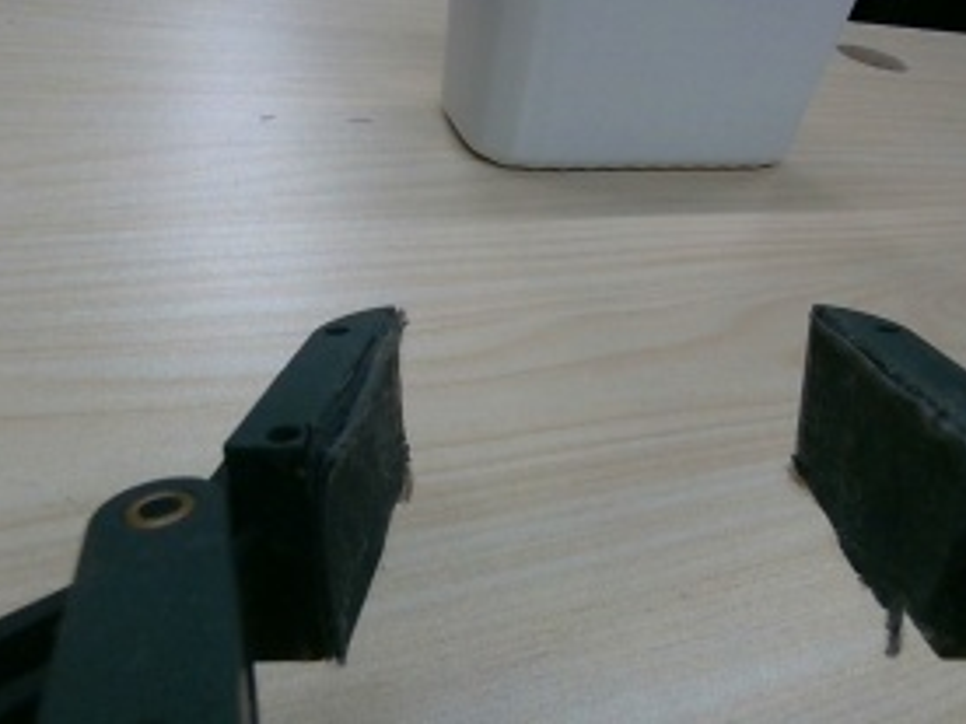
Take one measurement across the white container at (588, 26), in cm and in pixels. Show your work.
True span ≈ 14.4 cm
Edges: (449, 26), (841, 26)
Apparent span = 841 - 449 = 392 px
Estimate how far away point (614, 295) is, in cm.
22.5
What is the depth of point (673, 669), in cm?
13.5
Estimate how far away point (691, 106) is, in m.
0.281
